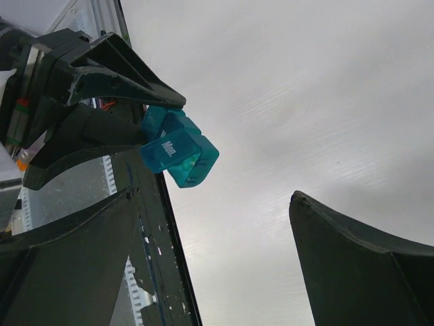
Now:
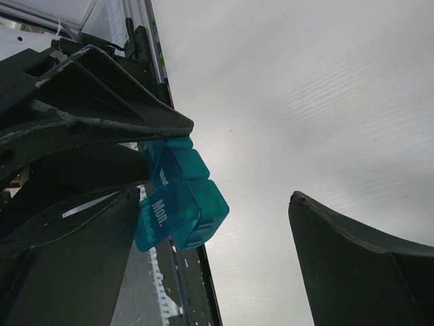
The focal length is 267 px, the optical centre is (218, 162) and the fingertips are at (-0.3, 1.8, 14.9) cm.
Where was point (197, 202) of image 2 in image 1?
[197, 143]
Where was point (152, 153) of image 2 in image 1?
[152, 121]
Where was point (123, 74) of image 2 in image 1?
[136, 56]
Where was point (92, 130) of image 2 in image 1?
[123, 86]
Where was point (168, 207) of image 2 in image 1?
[175, 145]
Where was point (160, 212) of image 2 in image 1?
[169, 148]
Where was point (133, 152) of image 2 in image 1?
[132, 125]
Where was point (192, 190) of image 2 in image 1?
[192, 136]
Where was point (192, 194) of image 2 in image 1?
[193, 138]
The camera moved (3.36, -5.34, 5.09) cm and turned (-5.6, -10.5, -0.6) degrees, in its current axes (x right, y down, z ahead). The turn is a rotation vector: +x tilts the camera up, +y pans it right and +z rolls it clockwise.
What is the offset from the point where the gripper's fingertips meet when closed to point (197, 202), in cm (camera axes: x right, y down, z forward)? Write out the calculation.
Match in image 1: (197, 143)
Lens distortion: small
Corrected for the turn = (197, 143) rotated by (5.6, 10.5, 0.6) degrees = (246, 116)
Shift in y = 116 - 202 = -86 px
Pixels from centre = 116 - 162 = -46 px
Depth = (focal length * move down - pixels from centre * move ahead) / shift = (267 * (-5.34) - (-46) * 5.09) / (-86) = (-1425.78 - (-234.14)) / (-86) = -1191.64 / (-86) = 13.9 cm
Right of the camera = (x - centre x) * depth / focal length = (197 - 218) * 13.9 / 267 = -1.1 cm
Down from the camera = (y - centre y) * depth / focal length = (202 - 162) * 13.9 / 267 = 2.1 cm
From the fingertips = (right, down, depth) - fingertips = (-1.1, 2.1, 13.9) - (-0.3, 1.8, 14.9) = (-0.8, 0.3, -1.0) cm
Is that point where the fingertips would close? yes
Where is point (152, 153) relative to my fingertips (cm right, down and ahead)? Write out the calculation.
Match in image 1: (152, 121)
Lens distortion: small
Corrected for the turn = (152, 121) rotated by (5.6, 10.5, 0.6) degrees = (202, 95)
Shift in y = 95 - 153 = -58 px
Pixels from centre = 95 - 162 = -67 px
Depth = (focal length * move down - pixels from centre * move ahead) / shift = (267 * (-5.34) - (-67) * 5.09) / (-58) = (-1425.78 - (-341.03)) / (-58) = -1084.75 / (-58) = 18.7 cm
Right of the camera = (x - centre x) * depth / focal length = (152 - 218) * 18.7 / 267 = -4.6 cm
Down from the camera = (y - centre y) * depth / focal length = (153 - 162) * 18.7 / 267 = -0.6 cm
From the fingertips = (right, down, depth) - fingertips = (-4.6, -0.6, 18.7) - (-0.3, 1.8, 14.9) = (-4.3, -2.4, 3.8) cm
Is that point where the fingertips would close? no
